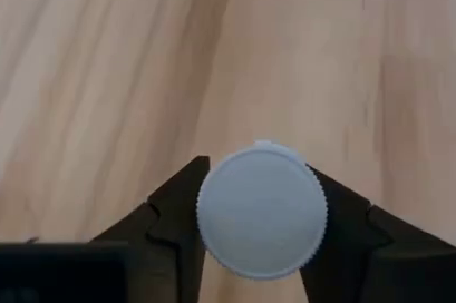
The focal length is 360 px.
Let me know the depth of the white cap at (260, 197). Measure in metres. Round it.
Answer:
0.07
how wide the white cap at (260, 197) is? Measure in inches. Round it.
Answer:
1
